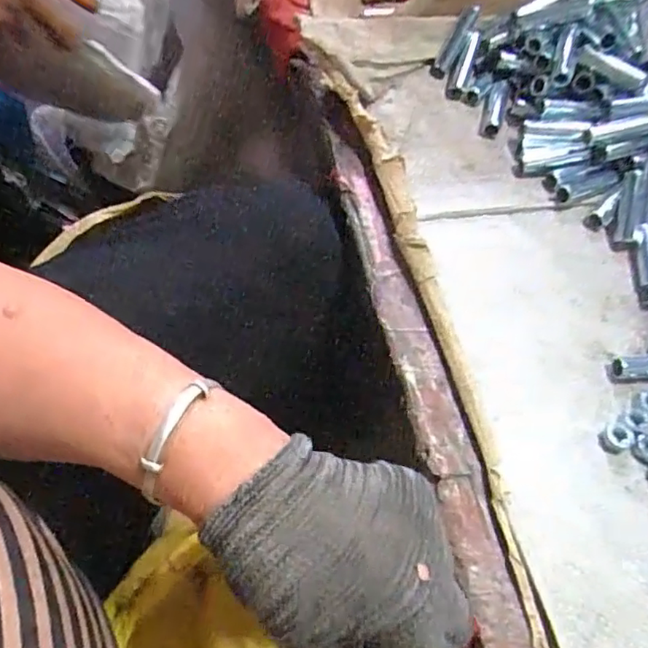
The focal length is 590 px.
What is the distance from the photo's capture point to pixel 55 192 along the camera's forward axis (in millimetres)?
805

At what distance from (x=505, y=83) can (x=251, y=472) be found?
32.4cm

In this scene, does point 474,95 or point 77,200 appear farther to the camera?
point 77,200

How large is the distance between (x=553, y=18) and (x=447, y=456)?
29.6 cm

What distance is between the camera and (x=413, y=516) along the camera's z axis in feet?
0.773

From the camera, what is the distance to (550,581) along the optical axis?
0.276m

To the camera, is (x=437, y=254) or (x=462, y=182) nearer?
(x=437, y=254)

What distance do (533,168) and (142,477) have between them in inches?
12.14

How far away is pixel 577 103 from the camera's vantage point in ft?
1.319

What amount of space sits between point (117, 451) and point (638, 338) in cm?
29.1

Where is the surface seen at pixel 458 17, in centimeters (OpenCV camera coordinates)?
(9.3, -21.2, 42.9)

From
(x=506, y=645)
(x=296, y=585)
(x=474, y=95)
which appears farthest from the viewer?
(x=474, y=95)

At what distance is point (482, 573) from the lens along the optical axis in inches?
11.02

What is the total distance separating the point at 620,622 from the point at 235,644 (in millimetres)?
200

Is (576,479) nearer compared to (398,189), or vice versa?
(576,479)

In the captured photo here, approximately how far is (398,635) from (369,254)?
0.223m

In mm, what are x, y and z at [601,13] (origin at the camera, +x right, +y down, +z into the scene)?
(173, -193, 393)

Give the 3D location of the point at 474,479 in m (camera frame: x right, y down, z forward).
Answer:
(0.076, 0.079, 0.299)

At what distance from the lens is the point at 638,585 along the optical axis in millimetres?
280

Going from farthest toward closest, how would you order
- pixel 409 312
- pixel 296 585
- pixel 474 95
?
pixel 474 95
pixel 409 312
pixel 296 585

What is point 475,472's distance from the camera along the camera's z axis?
0.300m

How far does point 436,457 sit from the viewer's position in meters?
0.303

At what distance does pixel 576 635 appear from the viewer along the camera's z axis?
26.6 centimetres
